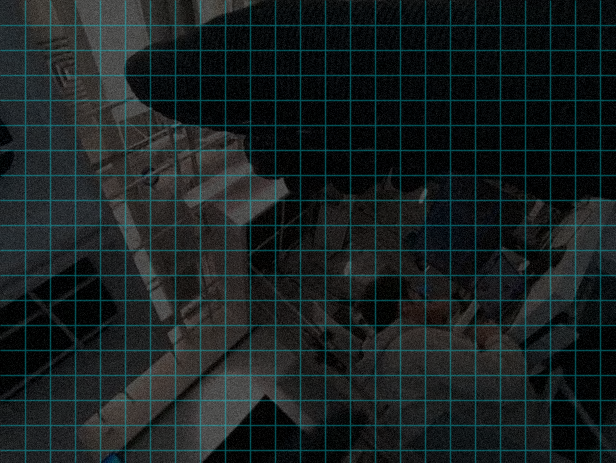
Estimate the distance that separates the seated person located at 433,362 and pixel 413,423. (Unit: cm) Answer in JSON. {"estimate_cm": 21.7}
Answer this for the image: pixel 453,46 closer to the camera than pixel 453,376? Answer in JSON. {"estimate": true}
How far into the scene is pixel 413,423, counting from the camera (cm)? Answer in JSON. {"estimate_cm": 109.8}
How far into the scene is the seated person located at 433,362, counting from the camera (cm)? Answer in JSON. {"estimate_cm": 102.4}
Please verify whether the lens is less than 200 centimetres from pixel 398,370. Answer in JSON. {"estimate": true}
